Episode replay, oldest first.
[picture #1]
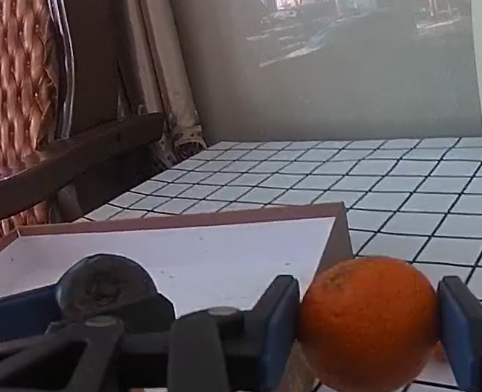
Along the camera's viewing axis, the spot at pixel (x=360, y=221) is 47.2 cm out.
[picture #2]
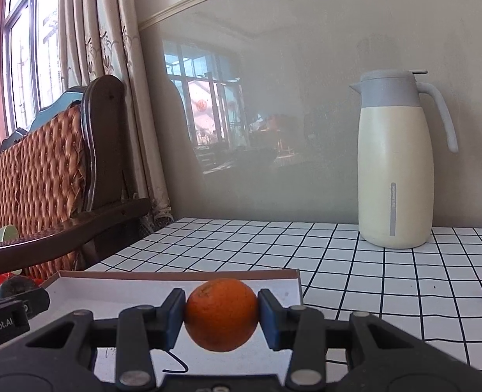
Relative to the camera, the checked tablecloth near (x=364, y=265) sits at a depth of 37.2 cm.
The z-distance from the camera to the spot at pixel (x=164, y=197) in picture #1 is 67.0 cm.
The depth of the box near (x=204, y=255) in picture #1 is 45.5 cm.
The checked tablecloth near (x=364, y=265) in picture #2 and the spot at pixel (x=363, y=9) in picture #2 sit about 47.8 cm from each other.
